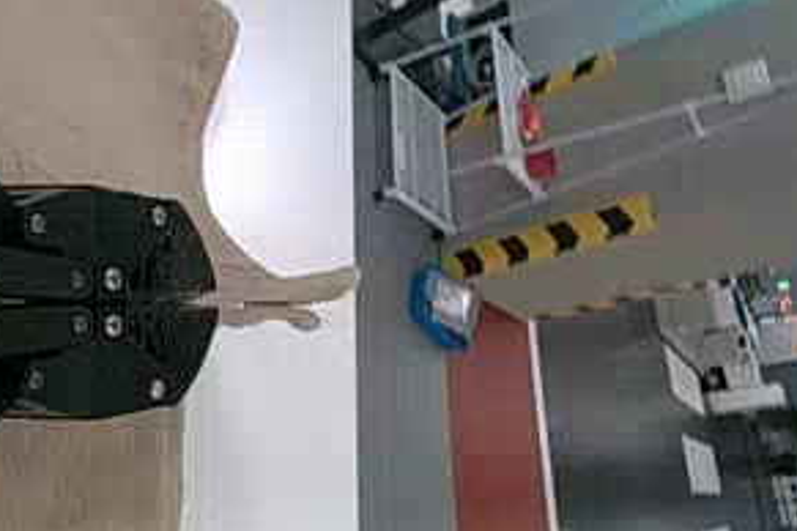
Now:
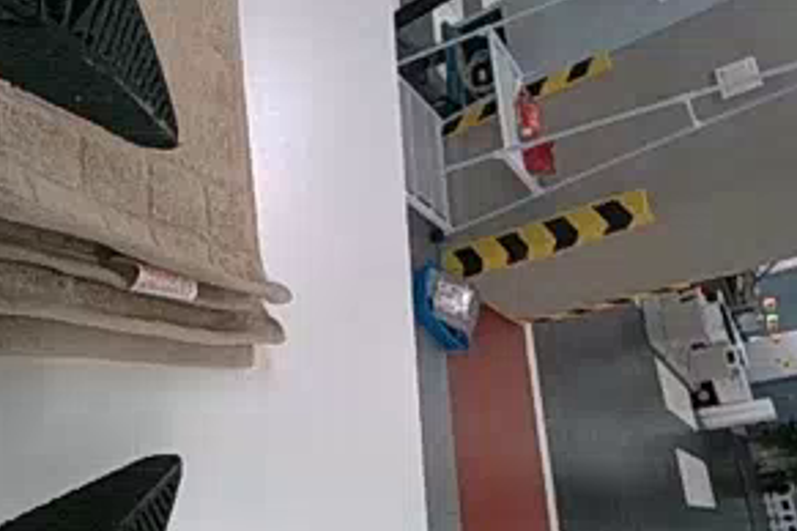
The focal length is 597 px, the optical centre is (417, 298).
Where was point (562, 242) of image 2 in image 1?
[564, 245]
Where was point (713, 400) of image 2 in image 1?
[723, 385]
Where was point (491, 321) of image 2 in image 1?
[493, 319]
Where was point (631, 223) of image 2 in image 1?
[632, 228]
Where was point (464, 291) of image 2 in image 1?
[463, 293]
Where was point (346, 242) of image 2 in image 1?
[284, 373]
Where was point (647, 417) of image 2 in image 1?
[653, 406]
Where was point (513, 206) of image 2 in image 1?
[515, 209]
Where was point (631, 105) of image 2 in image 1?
[635, 107]
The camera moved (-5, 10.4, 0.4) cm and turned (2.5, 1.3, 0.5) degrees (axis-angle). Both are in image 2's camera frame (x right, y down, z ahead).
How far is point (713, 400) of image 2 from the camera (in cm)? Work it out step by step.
Match in image 1: (723, 385)
Lens distortion: small
Corrected for the turn = (723, 385) rotated by (-2.5, -1.3, -0.5) degrees = (709, 408)
Shift in y = 408 - 400 = 8 px, too small to triangulate
Estimated depth ≈ 807.9 cm
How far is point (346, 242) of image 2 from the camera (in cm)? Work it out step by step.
Match in image 1: (284, 373)
Lens distortion: small
Corrected for the turn = (284, 373) rotated by (-2.5, -1.3, -0.5) degrees = (270, 401)
Shift in y = 401 - 242 = 159 px
Pixels from centre = 401 - 298 = 103 px
Depth = (focal length * move down - pixels from centre * move ahead) / shift = (597 * 10.4 - 103 * 0.4) / 159 = (6208.8 - 41.2) / 159 = 6167.6 / 159 = 38.8 cm
